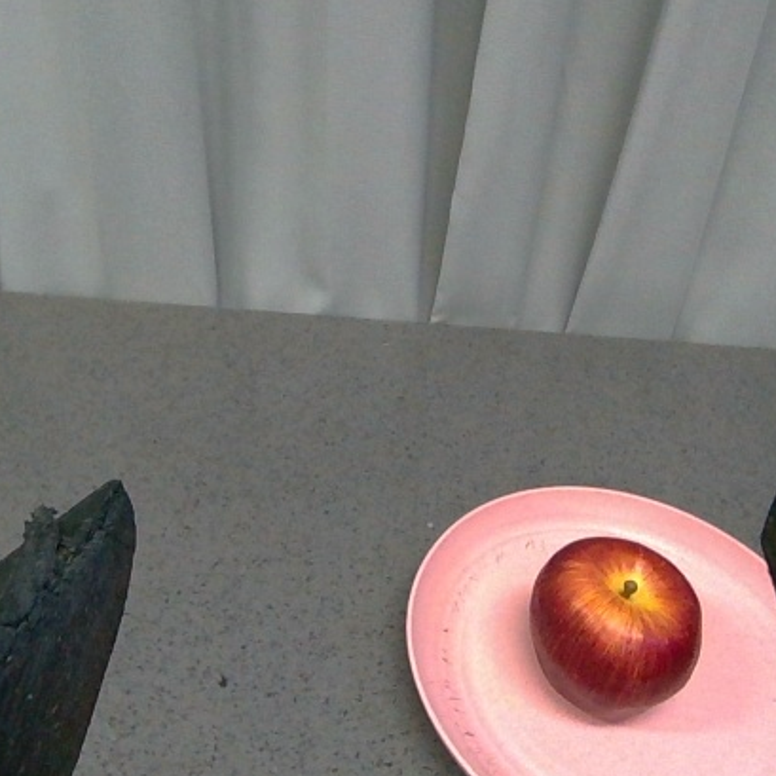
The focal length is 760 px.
Query: A vertical line starts at the photo's centre and slides sideways. To cross the plate at (x=729, y=748) before reaching a side edge, which way should it slide, left or right?
[A] right
[B] left
Result: A
Query: If the gripper shifted slightly left, as seen from its camera, would its distance to the apple become smaller or larger?
[A] larger
[B] smaller
Result: A
